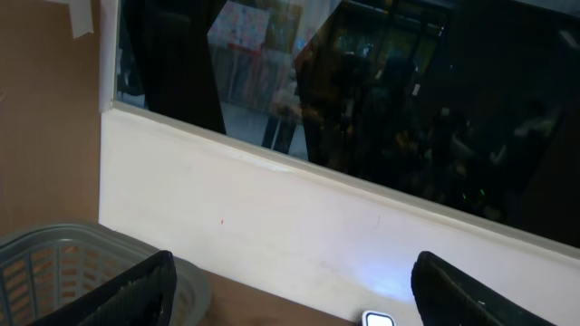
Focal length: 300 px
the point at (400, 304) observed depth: 0.738 metres
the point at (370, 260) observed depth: 0.712 metres
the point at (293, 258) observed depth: 0.750 metres
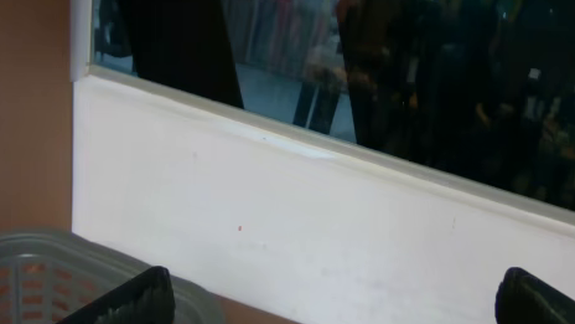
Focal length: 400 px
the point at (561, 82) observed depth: 0.567 metres
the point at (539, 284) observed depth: 0.076 metres
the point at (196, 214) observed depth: 0.782 metres
